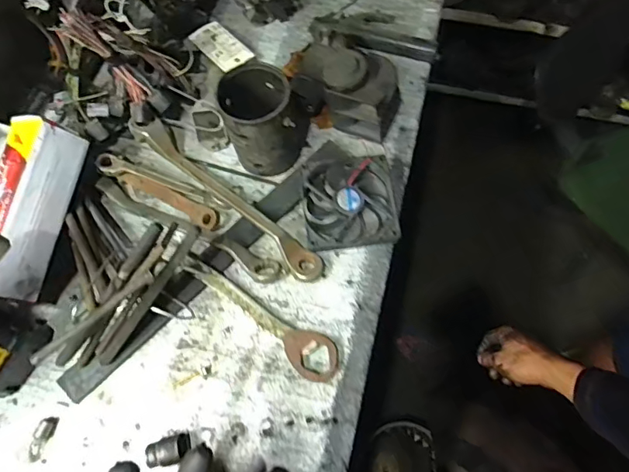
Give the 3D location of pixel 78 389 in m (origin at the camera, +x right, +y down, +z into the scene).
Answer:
(-0.266, 0.173, 0.580)

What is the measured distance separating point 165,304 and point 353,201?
0.26 m

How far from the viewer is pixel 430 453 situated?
130.8 centimetres

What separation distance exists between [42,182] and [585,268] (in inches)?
59.62

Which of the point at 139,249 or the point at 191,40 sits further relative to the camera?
the point at 191,40

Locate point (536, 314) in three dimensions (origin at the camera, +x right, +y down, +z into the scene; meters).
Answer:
(0.788, 0.277, 1.667)

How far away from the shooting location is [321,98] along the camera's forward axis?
652mm

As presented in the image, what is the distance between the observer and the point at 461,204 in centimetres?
177.2

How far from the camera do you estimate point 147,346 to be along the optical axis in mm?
600

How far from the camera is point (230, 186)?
67.2 cm

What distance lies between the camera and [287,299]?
61.1 cm

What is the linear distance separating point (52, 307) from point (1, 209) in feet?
0.45

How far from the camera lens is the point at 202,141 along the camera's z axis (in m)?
0.69

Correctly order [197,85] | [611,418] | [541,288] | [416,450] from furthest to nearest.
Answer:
[541,288] → [416,450] → [197,85] → [611,418]

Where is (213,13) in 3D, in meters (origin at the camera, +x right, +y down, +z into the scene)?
(-0.171, -0.381, 0.809)

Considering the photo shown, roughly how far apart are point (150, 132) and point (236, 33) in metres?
0.23

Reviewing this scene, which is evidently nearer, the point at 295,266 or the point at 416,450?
the point at 295,266

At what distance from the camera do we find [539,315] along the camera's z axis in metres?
1.66

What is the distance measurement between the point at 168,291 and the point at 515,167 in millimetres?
1358

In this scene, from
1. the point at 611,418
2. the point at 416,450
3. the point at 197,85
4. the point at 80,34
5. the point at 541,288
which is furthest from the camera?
the point at 541,288

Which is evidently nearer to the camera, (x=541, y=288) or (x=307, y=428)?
(x=307, y=428)

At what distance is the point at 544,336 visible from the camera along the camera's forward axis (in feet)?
5.44

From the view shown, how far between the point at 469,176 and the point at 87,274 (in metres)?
1.46
